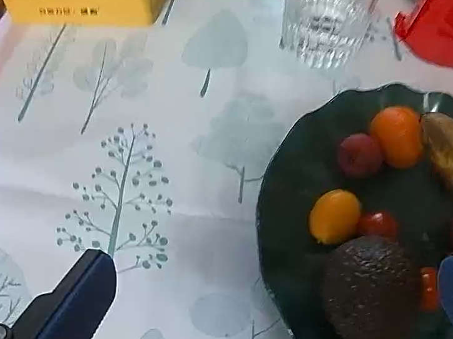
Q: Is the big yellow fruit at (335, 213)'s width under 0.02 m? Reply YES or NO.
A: NO
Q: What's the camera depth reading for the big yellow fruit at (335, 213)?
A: 0.237 m
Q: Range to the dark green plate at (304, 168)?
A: 0.265 m
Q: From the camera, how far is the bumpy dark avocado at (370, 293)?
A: 0.182 m
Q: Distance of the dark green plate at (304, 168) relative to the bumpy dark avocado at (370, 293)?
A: 0.106 m
